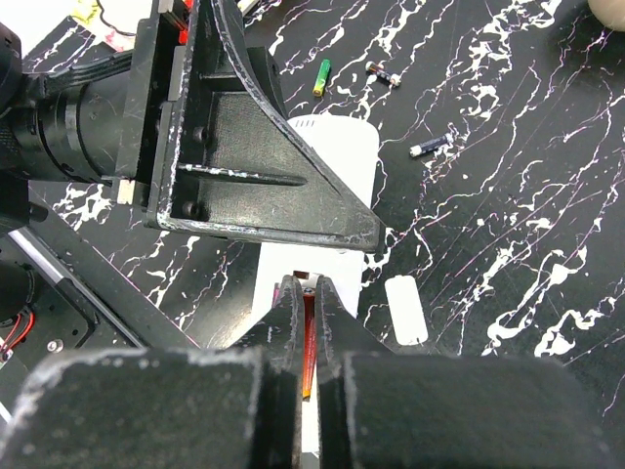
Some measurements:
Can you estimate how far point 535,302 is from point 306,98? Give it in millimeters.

Approximately 311 mm

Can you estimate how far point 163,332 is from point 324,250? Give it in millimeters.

Approximately 283 mm

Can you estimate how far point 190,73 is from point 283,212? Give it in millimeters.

Approximately 65 mm

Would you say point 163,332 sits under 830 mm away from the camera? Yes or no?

Yes

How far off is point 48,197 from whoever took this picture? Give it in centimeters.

Approximately 43.9 cm

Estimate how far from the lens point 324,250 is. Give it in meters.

Approximately 0.154 m

